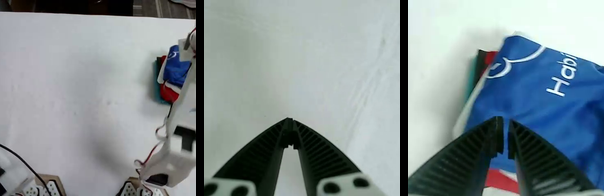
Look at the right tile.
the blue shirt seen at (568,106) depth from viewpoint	0.26 m
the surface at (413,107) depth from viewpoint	0.30 m
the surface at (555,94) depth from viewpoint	0.25 m
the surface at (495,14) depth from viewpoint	0.33 m
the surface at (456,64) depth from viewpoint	0.32 m
